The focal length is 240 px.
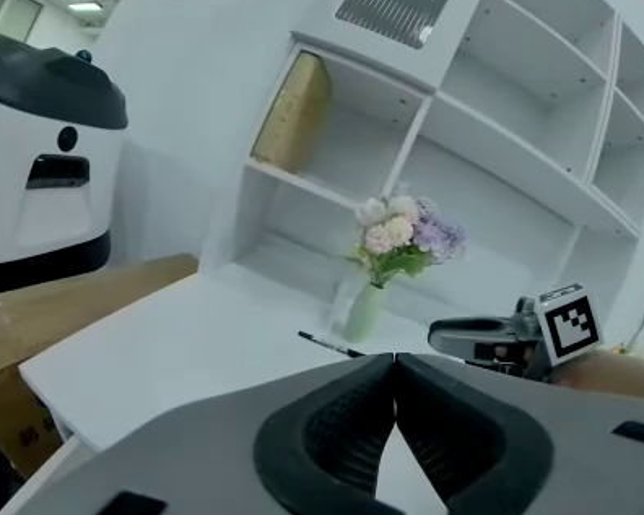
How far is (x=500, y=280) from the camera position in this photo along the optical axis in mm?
665

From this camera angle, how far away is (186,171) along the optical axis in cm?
76.3

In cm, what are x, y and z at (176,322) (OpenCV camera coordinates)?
(-22.5, 9.9, 37.0)

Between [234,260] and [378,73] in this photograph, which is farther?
[234,260]

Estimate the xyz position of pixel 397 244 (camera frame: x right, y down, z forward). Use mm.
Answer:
(110, -19, 348)

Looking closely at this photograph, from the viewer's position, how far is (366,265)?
0.440m

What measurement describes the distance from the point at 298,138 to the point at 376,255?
30.4 cm

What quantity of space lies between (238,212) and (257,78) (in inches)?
17.74

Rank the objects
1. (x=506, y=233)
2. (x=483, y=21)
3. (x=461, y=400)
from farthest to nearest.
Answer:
(x=506, y=233), (x=483, y=21), (x=461, y=400)

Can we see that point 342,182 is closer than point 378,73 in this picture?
No

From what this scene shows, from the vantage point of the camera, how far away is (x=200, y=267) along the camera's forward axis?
1.717 feet

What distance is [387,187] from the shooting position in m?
0.426

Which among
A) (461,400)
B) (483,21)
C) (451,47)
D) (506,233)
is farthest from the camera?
(506,233)

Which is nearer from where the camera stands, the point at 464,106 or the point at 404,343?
the point at 464,106

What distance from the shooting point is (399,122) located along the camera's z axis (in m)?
0.544

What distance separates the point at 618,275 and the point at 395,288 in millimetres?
688

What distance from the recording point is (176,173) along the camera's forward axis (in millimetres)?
772

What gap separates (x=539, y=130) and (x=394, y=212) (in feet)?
2.180

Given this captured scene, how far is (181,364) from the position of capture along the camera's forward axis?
0.304 metres

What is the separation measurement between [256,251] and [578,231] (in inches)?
42.44

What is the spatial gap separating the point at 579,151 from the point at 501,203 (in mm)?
282

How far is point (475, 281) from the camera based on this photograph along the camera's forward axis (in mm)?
681

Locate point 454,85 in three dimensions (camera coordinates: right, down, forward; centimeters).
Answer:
(36.3, -51.6, 54.9)
